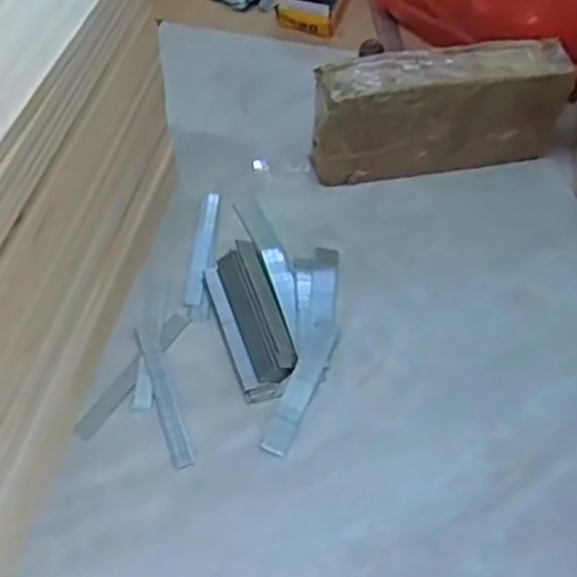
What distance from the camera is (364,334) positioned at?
56.0 cm

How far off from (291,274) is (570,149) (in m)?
0.30

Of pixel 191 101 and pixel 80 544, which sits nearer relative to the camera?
pixel 80 544

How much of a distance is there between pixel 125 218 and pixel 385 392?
0.737ft

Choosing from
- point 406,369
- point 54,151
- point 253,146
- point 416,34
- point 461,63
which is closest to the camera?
point 54,151

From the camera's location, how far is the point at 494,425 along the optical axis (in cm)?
52.1

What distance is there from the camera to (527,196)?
65.6 centimetres

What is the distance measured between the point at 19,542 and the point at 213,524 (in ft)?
0.39

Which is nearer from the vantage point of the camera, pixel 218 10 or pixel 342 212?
pixel 342 212

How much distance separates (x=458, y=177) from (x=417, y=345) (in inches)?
7.99

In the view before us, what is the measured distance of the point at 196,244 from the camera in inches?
23.60

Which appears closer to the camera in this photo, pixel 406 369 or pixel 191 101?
pixel 406 369

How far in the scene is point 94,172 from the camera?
0.48m

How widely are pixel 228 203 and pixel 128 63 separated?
0.16 meters

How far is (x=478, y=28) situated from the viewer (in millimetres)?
699

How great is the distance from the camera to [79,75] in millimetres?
429

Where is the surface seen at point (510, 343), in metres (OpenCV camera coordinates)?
(0.164, 0.041, 0.555)

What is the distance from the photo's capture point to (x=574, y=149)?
687 millimetres

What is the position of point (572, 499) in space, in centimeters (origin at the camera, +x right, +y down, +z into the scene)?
(18.4, 13.7, 48.7)

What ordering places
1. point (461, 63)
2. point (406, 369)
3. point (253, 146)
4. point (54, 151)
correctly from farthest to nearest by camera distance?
point (253, 146) → point (461, 63) → point (406, 369) → point (54, 151)

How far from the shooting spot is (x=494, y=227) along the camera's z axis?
64.0 cm

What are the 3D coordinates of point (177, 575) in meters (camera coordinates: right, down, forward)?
(-0.068, 0.175, 0.452)

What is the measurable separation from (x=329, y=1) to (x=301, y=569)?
0.54 metres
